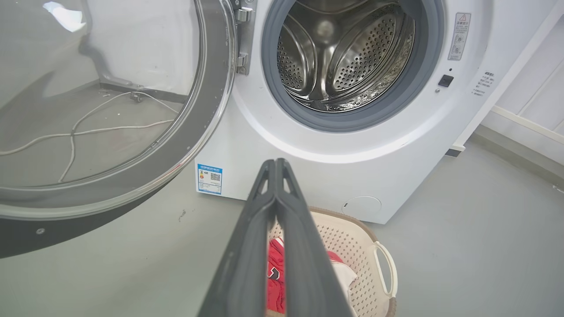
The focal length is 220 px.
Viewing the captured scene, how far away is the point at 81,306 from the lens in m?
0.415

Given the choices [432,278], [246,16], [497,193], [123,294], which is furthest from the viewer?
[497,193]

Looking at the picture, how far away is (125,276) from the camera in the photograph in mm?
477

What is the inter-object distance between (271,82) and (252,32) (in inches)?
3.95

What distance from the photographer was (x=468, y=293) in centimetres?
58.5

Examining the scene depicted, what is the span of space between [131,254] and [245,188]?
31.6 cm

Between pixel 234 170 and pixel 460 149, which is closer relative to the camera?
pixel 234 170

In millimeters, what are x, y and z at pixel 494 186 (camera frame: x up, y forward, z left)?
(-167, 1036, -1070)

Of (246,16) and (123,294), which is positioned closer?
(246,16)

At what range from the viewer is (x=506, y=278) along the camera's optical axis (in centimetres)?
63.9

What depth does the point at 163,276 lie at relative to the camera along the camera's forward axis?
0.491 meters

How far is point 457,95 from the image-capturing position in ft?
1.424

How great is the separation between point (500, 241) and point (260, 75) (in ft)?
3.396

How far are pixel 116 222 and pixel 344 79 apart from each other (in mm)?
859

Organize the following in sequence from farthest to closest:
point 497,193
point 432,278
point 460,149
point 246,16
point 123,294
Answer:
point 460,149
point 497,193
point 432,278
point 123,294
point 246,16

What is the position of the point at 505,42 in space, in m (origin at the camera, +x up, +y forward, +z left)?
(0.199, 0.362, -0.403)

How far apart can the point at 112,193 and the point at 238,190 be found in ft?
1.331

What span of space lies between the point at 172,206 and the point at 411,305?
70.1 cm

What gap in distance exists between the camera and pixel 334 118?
51.3 cm

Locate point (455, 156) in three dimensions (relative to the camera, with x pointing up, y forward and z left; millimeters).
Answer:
(-17, 1206, -999)

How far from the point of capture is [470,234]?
76.2cm

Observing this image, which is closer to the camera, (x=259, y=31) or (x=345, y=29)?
(x=259, y=31)

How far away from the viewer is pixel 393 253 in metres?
0.650
